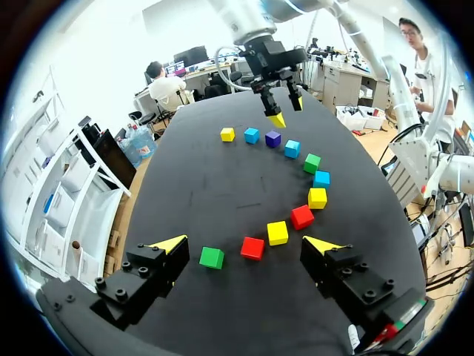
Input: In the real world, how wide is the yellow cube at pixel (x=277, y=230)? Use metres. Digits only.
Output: 0.030
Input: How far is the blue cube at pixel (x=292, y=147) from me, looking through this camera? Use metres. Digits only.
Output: 0.353
